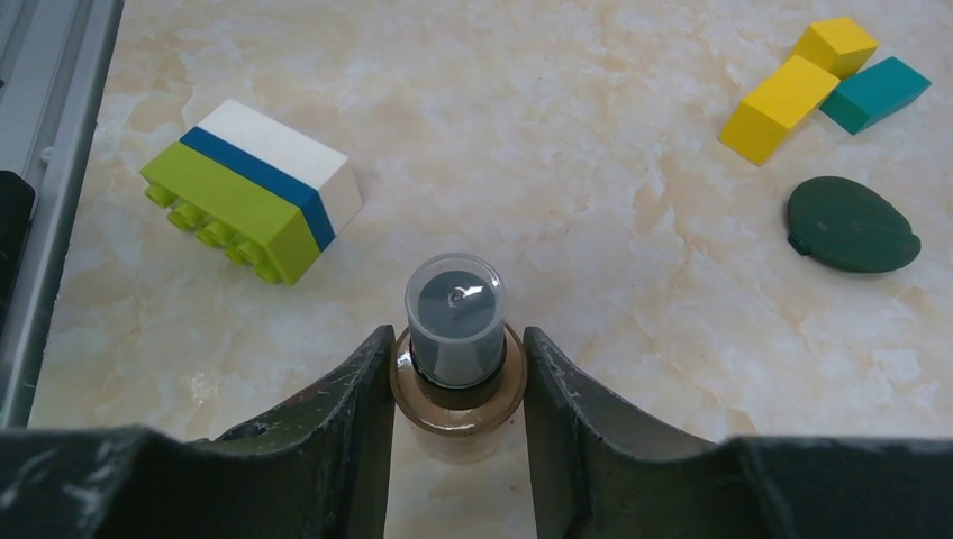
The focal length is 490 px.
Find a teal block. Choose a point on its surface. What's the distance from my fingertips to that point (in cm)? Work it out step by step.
Where the fingertips would meet: at (463, 340), depth ≈ 14.9 cm
Teal block: at (871, 94), depth ≈ 24.1 cm
Ahead = object depth − fingertip depth = 24.1 − 14.9 = 9.2 cm
Right of the fingertips ≈ 20.2 cm
Down from the fingertips ≈ -11.0 cm
Total distance = √(ahead² + right² + down²) = √(9.2² + 20.2² + (-11.0)²) = 24.8 cm
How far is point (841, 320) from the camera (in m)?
0.195
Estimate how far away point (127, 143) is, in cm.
23.1
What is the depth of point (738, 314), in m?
0.195
